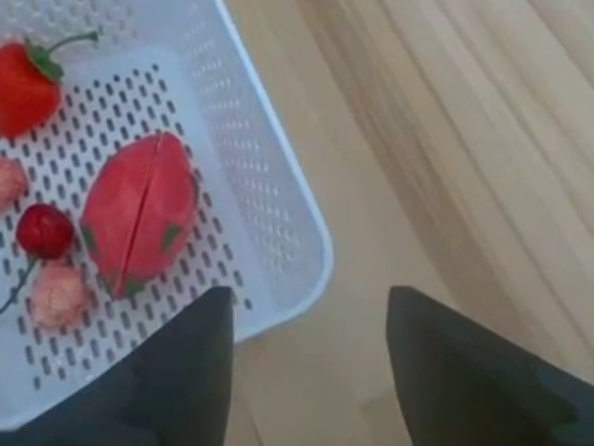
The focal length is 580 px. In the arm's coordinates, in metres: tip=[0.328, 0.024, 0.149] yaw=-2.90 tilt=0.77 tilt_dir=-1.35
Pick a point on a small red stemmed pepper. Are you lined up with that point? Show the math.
Small red stemmed pepper: at (22, 75)
Spot straight below the gripper: (281, 393)
Error right in the image ≈ -0.122 m
Error up in the image ≈ 0.138 m
Image right, in the arm's axes = (cos(yaw), sin(yaw)) = (cos(-2.90), sin(-2.90)) = (-0.971, -0.239)
Image up, in the arm's axes = (-sin(yaw), cos(yaw)) = (0.239, -0.971)
Move = error right × image right + error up × image up = -0.122 × (-0.971, -0.239) + 0.138 × (0.239, -0.971) = (0.151, -0.105) m
Target = tip + move = (0.328, 0.024) + (0.151, -0.105) = (0.479, -0.081) m
Length of the move = √(0.151² + (-0.105)²) = 0.184 m
Lined up (within 0.02 m)? 0.184 ≥ 0.02, so no
